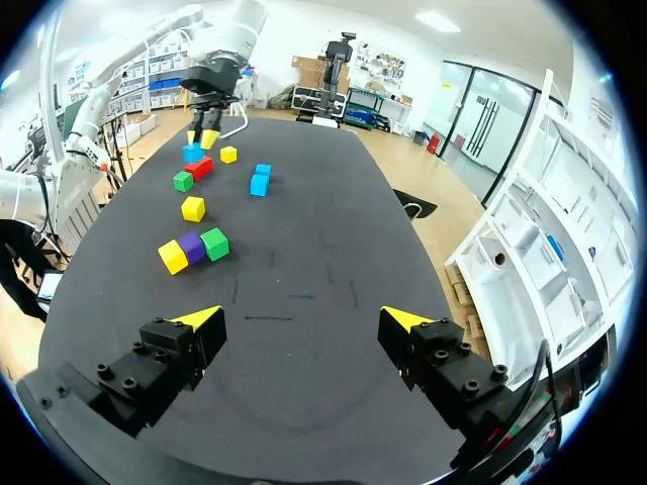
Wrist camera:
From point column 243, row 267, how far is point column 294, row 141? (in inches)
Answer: I'd say 19.1 in.
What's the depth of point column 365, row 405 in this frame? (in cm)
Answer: 18.0 cm from the camera.
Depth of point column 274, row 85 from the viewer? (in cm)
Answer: Its depth is about 341.9 cm.
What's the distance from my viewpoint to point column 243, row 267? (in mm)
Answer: 287 mm, roughly.
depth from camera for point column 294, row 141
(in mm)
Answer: 631 mm.
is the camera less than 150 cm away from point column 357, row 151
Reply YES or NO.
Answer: YES.
